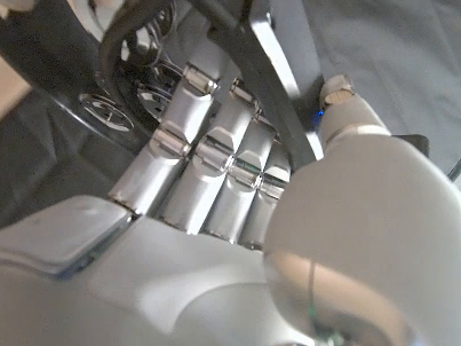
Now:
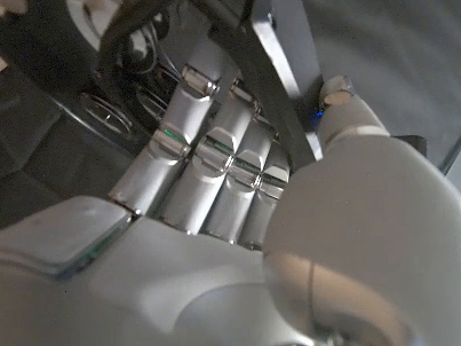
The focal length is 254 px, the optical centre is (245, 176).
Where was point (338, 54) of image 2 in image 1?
[373, 35]
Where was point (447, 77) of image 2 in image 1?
out of view
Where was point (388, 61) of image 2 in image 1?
[424, 41]
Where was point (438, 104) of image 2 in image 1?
out of view
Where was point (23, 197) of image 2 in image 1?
[79, 180]
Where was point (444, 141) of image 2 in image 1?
out of view
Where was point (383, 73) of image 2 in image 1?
[418, 55]
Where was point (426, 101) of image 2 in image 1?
[460, 83]
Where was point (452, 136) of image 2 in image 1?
out of view
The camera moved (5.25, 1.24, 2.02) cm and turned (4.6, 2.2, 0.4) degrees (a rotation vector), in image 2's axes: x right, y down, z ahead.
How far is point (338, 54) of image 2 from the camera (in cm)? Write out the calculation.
Same point in image 1: (373, 35)
Lens distortion: small, but non-square pixels can throw off triangulation
Depth ≈ 60.6 cm
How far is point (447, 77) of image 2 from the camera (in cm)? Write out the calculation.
Same point in image 1: out of view, so can't triangulate
Depth ≈ 72.3 cm
